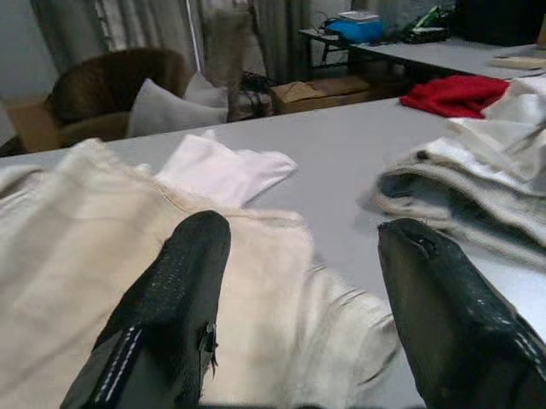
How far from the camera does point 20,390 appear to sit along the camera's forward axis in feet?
0.548

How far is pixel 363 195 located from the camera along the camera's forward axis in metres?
0.416

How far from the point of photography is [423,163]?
0.392 meters

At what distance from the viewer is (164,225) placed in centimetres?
29.5

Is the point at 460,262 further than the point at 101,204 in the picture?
No

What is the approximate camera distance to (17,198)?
242 millimetres

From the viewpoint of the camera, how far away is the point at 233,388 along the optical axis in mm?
180

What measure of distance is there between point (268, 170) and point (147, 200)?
196 millimetres

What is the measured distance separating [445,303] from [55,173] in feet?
0.976

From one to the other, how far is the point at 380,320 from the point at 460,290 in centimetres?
13.9

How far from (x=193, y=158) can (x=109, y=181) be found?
224 mm

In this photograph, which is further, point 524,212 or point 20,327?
point 524,212

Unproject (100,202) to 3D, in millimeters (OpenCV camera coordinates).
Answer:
(-141, -1, 280)

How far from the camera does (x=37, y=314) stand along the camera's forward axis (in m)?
0.195

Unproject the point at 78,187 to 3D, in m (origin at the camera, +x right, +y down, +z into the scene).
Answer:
(-0.158, -0.013, 0.279)

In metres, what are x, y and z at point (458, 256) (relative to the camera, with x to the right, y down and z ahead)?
(0.039, 0.011, 0.073)

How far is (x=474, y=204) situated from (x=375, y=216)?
9.9cm

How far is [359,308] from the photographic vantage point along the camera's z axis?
0.667 ft

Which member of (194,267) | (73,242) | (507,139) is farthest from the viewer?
(507,139)

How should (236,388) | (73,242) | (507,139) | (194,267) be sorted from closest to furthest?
(194,267), (236,388), (73,242), (507,139)

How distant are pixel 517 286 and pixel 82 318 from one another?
32.0 centimetres

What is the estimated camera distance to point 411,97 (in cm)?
70.0

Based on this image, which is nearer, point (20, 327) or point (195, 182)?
point (20, 327)
